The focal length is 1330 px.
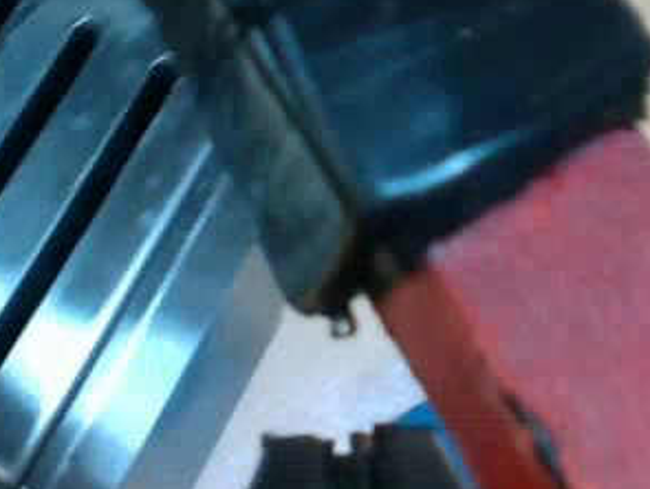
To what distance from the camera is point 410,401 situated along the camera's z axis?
280mm

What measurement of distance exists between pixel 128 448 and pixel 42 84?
0.065 metres

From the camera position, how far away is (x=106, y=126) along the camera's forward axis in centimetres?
23.1

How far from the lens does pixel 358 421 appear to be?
277mm

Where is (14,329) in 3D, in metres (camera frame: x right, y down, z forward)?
(-0.050, 0.014, 0.217)

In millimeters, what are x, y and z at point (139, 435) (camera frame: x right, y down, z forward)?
(-30, 31, 218)

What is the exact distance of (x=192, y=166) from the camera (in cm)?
23.2

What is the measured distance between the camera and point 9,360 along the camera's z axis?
21.5 centimetres

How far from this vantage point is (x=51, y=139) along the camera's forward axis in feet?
0.750

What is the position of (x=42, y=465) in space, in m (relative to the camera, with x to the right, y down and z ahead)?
(-0.044, 0.035, 0.211)

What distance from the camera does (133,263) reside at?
0.734 feet

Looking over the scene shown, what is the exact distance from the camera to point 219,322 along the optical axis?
231 mm

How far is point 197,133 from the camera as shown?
234 mm

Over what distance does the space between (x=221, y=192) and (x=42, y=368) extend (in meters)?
0.043
